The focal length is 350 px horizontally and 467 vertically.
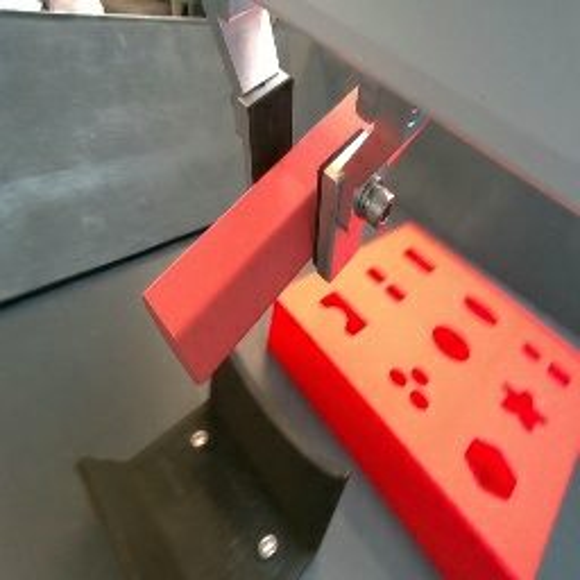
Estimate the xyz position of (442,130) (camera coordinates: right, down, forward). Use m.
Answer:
(0.239, -0.180, 0.526)

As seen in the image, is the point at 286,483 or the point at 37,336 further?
the point at 37,336

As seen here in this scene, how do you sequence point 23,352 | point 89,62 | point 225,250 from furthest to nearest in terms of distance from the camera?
point 89,62, point 23,352, point 225,250

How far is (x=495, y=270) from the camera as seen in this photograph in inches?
19.81

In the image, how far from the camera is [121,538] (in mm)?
189

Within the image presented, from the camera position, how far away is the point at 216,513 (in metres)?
0.235

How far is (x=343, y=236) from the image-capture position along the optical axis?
4.88 inches

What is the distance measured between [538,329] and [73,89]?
1.707 feet

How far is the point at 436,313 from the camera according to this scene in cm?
34.6

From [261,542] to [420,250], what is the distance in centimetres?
30.2

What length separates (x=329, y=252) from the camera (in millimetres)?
127

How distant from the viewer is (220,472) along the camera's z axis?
0.829ft

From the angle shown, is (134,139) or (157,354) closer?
(157,354)

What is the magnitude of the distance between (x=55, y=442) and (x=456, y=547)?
28.1 centimetres

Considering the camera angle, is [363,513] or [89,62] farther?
[89,62]

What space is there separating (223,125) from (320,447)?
1.124 feet

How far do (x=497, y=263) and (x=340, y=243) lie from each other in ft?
1.543

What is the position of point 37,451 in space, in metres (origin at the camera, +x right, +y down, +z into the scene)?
(-0.172, 0.085, 0.244)

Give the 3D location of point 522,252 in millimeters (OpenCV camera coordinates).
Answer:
(327, -38, 480)

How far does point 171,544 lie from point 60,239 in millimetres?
247

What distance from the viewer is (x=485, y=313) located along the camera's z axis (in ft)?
1.218

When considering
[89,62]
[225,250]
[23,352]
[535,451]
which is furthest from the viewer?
[89,62]

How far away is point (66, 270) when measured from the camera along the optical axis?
0.341 meters
